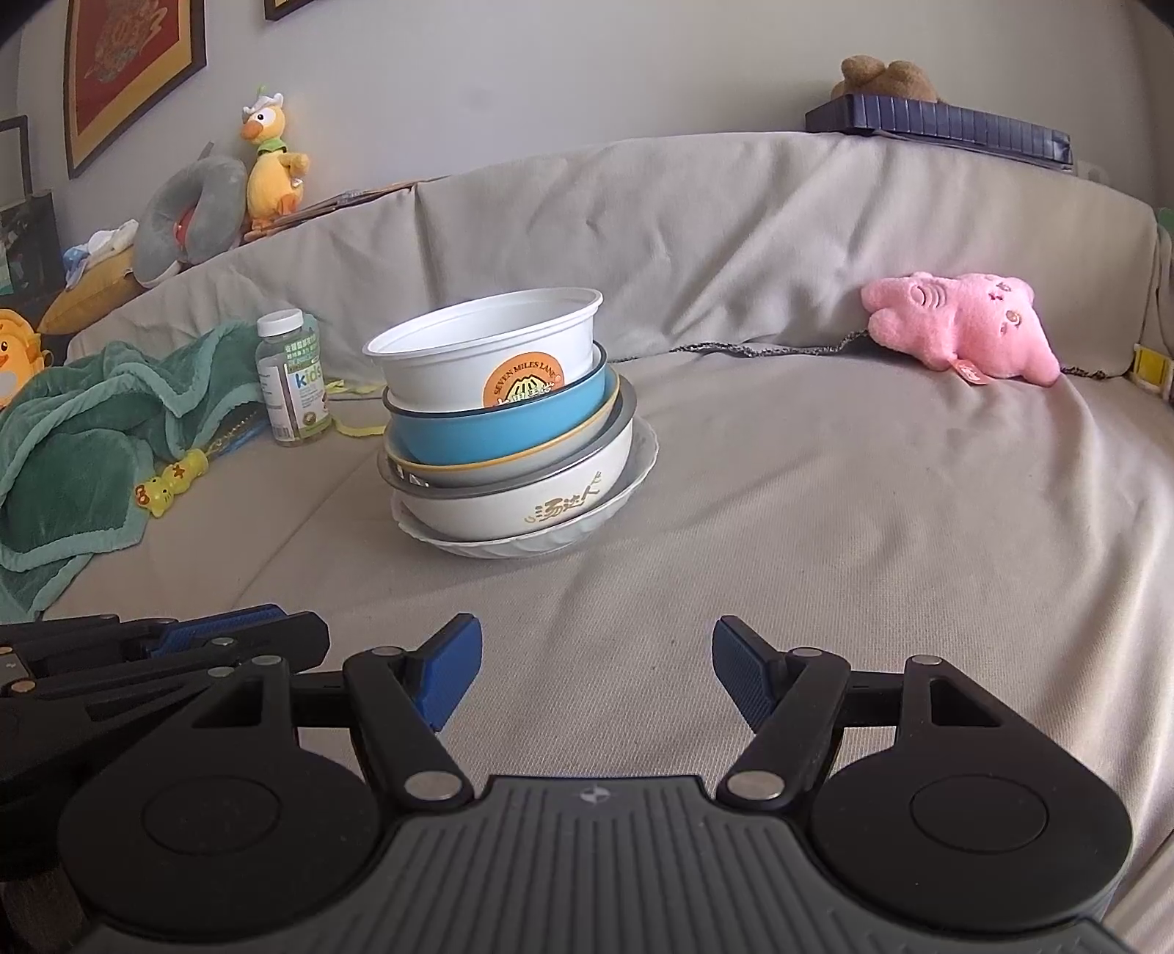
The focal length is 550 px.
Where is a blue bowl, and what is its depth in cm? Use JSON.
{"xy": [450, 439], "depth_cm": 29.0}
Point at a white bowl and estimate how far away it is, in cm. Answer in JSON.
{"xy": [486, 352], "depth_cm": 26.7}
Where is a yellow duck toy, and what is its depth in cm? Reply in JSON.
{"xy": [275, 180], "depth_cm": 77.1}
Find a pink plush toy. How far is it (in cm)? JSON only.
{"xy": [976, 326], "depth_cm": 47.2}
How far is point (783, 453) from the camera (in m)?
0.40
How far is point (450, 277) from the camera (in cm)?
67.9
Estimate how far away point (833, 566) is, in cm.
29.5
